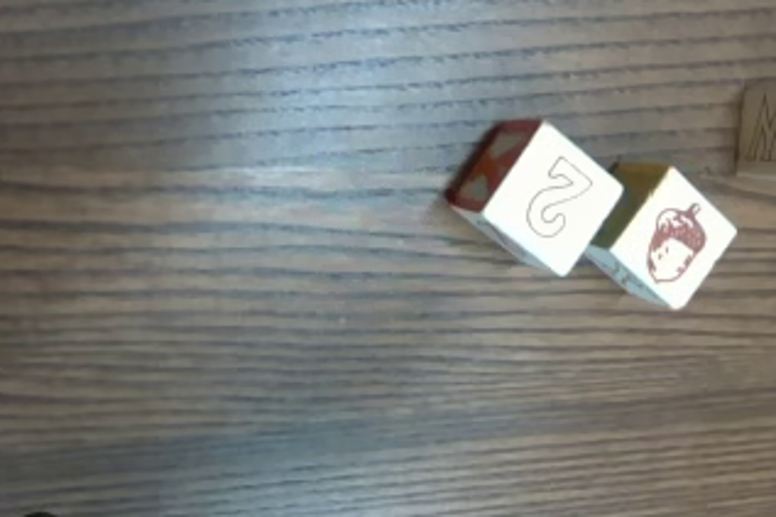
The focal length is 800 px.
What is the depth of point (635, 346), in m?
0.26
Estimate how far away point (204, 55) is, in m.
0.20
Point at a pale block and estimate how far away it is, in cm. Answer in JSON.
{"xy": [664, 238], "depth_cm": 22.1}
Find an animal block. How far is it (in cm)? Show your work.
Pixel: (534, 192)
Opposite edges: (480, 151), (594, 236)
Size in pixels = √((594 − 480)² + (236 − 151)²) = 142 px
Actual size ≈ 3.9 cm
Depth = focal length × actual size / size in pixels = 800 × 3.9 / 142 = 22.0 cm
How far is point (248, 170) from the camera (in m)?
0.21
